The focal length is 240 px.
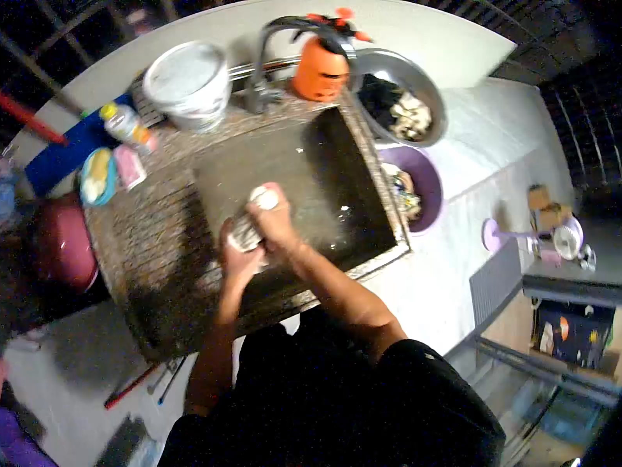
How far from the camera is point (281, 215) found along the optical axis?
44.6cm

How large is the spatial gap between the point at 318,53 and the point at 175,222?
56.1 centimetres

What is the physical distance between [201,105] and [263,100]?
0.168 meters

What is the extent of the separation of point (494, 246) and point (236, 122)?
2.280 metres

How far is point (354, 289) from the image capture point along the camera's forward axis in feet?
1.269

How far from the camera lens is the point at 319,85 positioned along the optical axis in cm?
49.8

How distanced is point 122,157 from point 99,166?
0.244 feet

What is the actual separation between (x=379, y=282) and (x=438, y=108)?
1085 mm

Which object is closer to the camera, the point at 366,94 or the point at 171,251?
the point at 171,251

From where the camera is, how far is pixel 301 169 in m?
0.757

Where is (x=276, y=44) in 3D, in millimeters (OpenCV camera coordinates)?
(-89, -576, 558)

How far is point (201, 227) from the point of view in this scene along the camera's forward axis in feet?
1.939

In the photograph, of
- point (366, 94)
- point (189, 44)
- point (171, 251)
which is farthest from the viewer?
point (366, 94)

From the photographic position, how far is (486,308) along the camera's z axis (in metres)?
1.772

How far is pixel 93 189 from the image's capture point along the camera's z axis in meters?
0.412

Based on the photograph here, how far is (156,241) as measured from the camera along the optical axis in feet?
1.824

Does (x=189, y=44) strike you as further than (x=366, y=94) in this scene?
No

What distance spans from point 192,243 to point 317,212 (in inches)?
15.61

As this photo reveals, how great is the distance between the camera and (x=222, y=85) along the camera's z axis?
1.315ft

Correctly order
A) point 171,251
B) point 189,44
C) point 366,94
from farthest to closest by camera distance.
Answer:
point 366,94, point 171,251, point 189,44

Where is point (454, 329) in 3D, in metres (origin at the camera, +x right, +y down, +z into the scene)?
(1.254, 0.809, 1.672)

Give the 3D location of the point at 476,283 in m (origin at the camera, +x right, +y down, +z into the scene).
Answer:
(1.486, 0.429, 1.727)
